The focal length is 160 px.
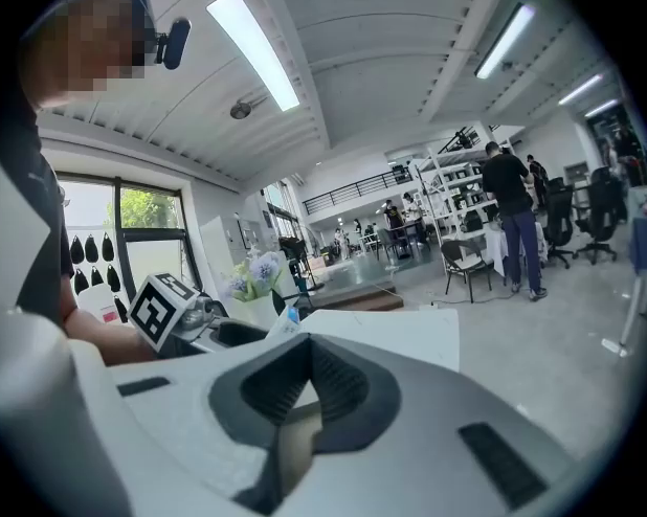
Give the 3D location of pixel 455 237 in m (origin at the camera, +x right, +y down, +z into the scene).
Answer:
(2.005, -0.318, 2.006)

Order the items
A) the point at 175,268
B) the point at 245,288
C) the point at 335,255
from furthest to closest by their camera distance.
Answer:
the point at 335,255 → the point at 175,268 → the point at 245,288

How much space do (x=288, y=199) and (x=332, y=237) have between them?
6.092 feet

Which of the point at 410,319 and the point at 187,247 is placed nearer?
the point at 410,319

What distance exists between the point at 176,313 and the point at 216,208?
263.8 centimetres

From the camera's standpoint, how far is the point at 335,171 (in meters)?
4.63

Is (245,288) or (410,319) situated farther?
(410,319)

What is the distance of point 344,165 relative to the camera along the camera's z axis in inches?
180.29

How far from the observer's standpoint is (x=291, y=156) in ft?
8.17

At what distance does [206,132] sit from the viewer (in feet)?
4.32

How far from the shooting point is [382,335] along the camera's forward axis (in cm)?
51.1

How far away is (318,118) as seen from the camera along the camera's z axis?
5.347 feet

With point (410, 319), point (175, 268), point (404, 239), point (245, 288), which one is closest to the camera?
point (245, 288)

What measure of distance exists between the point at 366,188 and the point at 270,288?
5146mm

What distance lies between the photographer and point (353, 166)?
4572 millimetres

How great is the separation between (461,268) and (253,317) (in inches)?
82.47

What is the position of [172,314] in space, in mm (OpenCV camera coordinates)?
(-160, 61, 122)

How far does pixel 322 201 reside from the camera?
15.725 ft

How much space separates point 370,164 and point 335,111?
10.751ft

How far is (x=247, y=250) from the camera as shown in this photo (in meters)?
2.00

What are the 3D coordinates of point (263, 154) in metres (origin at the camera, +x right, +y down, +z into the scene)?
(-0.988, -1.741, 2.244)

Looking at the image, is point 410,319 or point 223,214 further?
point 223,214

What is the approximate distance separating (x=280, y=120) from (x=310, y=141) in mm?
778
